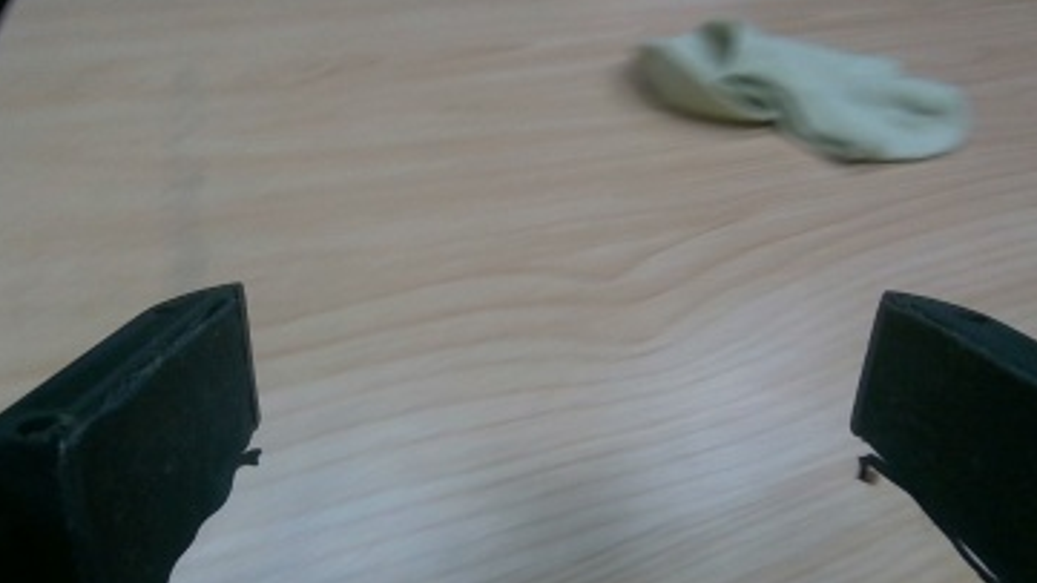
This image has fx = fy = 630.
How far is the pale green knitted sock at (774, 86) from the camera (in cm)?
26.0
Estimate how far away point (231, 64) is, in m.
0.281
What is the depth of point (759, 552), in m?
0.131
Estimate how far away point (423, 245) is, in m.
0.196
